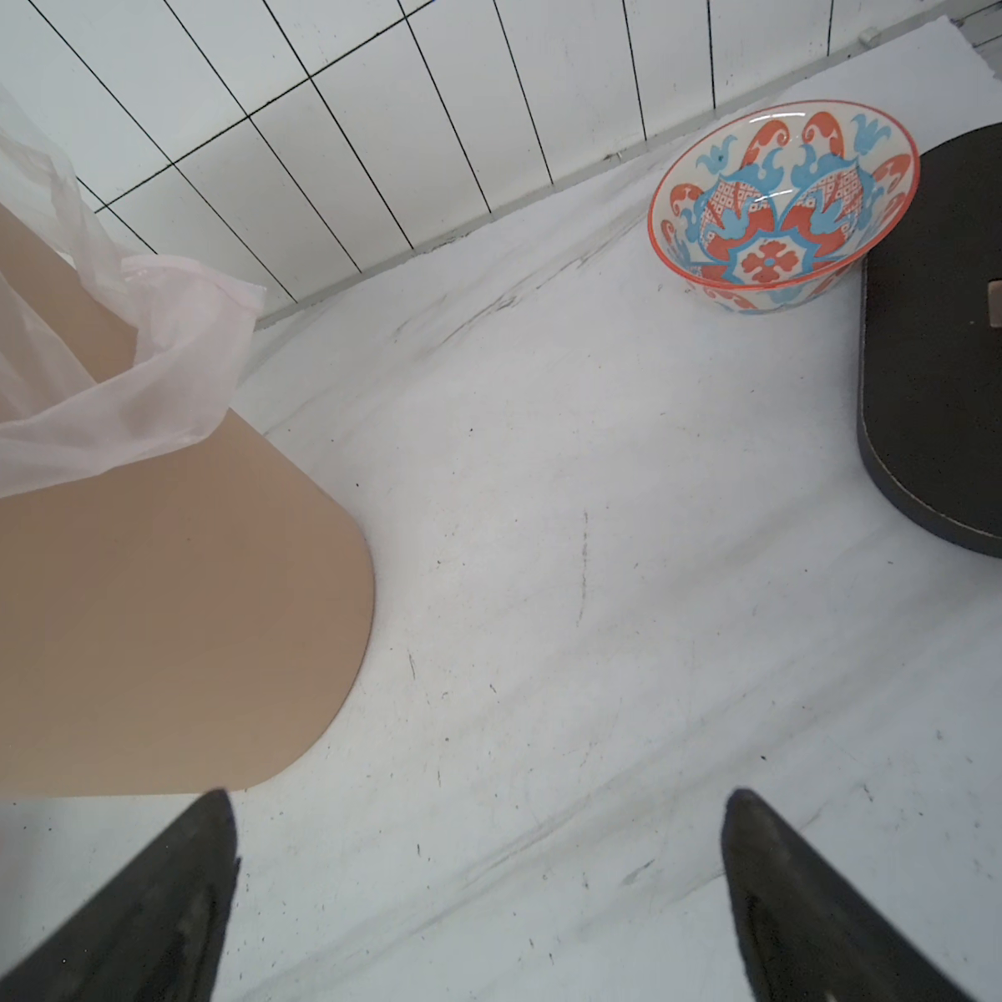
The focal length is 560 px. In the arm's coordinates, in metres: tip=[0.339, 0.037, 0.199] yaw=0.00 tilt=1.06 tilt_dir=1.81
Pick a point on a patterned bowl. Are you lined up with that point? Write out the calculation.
Patterned bowl: at (769, 217)
Spot straight below the gripper: (652, 848)
Gap right in the picture ~ 0.119 m
Gap up in the picture ~ 0.309 m
Picture right, in the arm's axes = (cos(yaw), sin(yaw)) = (cos(0.00), sin(0.00)) = (1.000, 0.000)
Picture up, in the arm's axes = (-sin(yaw), cos(yaw)) = (0.000, 1.000)
Move = gap right * picture right + gap up * picture up = 0.119 * (1.000, 0.000) + 0.309 * (0.000, 1.000) = (0.119, 0.309) m
Target = tip + move = (0.339, 0.037) + (0.119, 0.309) = (0.458, 0.346) m
Distance to move = sqrt(0.119**2 + 0.309**2) = 0.331 m
Lined up (within 0.02 m)? 0.331 >= 0.02, so no
